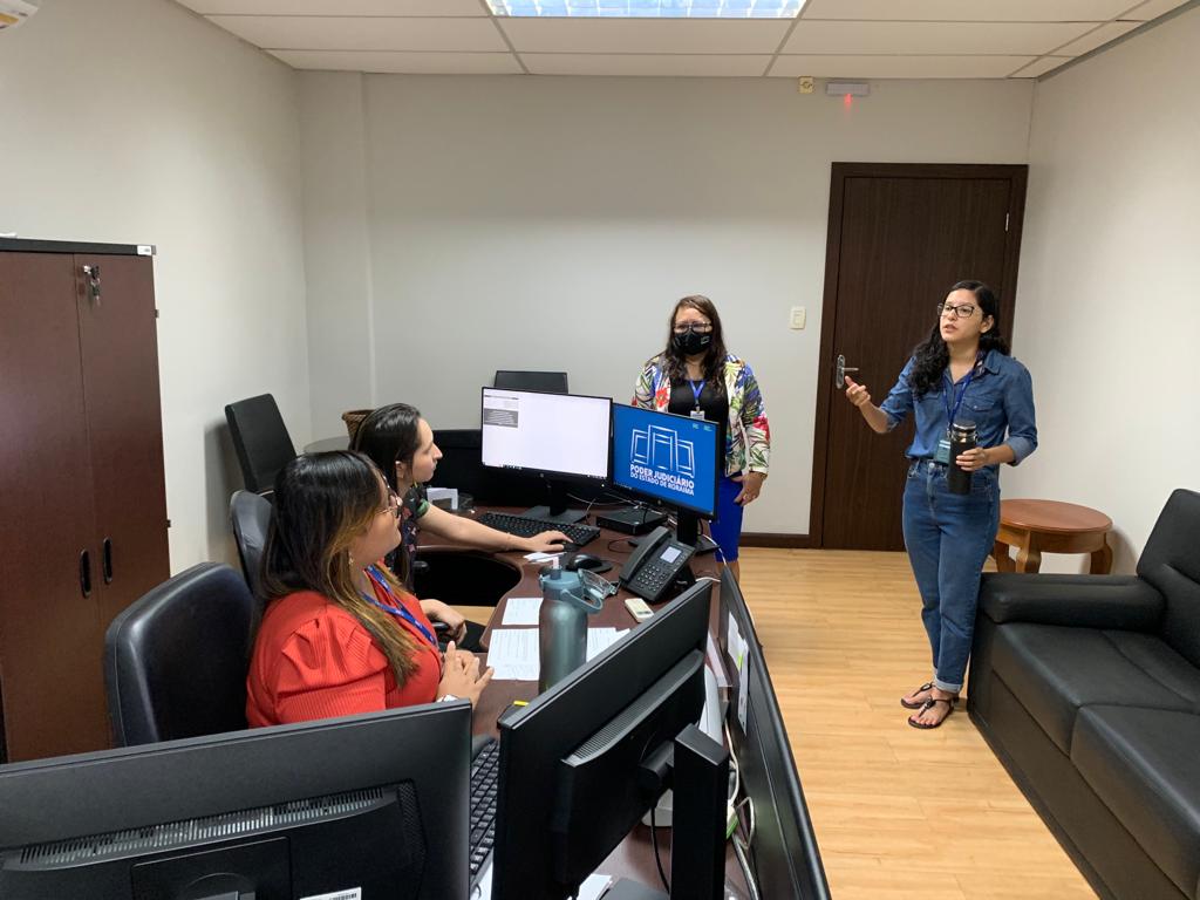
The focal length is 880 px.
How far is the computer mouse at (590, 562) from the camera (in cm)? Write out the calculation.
Edge pixels: (563, 559), (612, 567)
Physical span: about 13.7 cm
Apparent span = sqrt((612 - 563)^2 + (567 - 559)^2) = 50 px
Distance = focal length * physical span / apparent span = 880 * 13.7 / 50 = 241.1 cm
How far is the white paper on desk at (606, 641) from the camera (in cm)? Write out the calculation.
Edge pixels: (587, 660), (628, 629)
Physical span: about 11.7 cm
Apparent span = sqrt((628 - 587)^2 + (660 - 629)^2) = 51 px
Distance = focal length * physical span / apparent span = 880 * 11.7 / 51 = 201.9 cm
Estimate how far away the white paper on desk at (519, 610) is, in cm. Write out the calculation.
Edge pixels: (503, 612), (539, 612)
Physical span: about 9.0 cm
Apparent span = 539 - 503 = 36 px
Distance = focal length * physical span / apparent span = 880 * 9.0 / 36 = 220.0 cm
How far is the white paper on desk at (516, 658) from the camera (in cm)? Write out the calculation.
Edge pixels: (512, 628), (512, 680)
Physical span: about 11.4 cm
Apparent span = 680 - 628 = 52 px
Distance = focal length * physical span / apparent span = 880 * 11.4 / 52 = 192.9 cm
